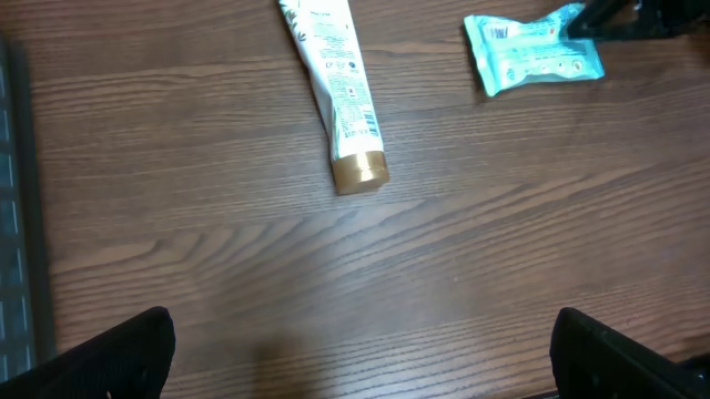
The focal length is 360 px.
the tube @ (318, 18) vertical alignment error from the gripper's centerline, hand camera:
Up 7.8 centimeters
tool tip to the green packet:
36.1 centimeters
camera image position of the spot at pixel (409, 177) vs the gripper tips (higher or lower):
Higher
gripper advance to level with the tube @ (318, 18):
30.1 centimeters
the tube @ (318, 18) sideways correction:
Left 3.5 centimeters
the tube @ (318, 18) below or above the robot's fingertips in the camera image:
Above
